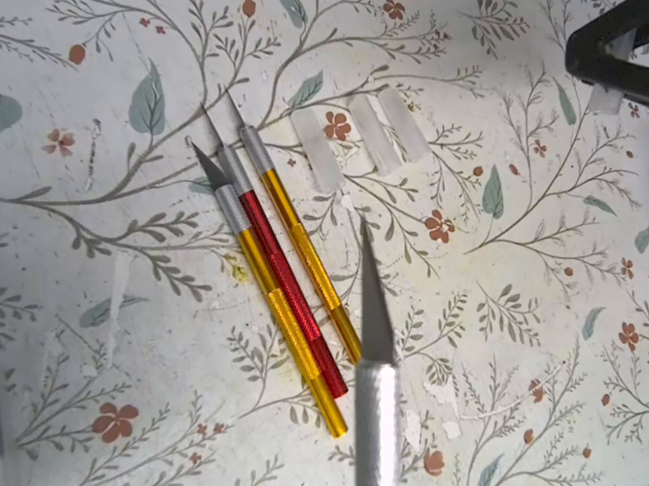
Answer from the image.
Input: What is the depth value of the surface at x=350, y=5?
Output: Maybe 29.2 cm.
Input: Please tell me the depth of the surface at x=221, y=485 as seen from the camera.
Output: Somewhere near 19.8 cm.
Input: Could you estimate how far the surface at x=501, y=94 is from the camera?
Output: 32.9 cm, roughly.
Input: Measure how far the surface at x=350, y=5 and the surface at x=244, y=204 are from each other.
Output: About 13.4 cm.
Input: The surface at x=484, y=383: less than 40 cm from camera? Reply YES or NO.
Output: YES
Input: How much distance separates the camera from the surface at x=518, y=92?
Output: Close to 33.8 cm.
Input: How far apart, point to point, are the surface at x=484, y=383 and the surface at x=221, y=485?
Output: I'd say 14.1 cm.
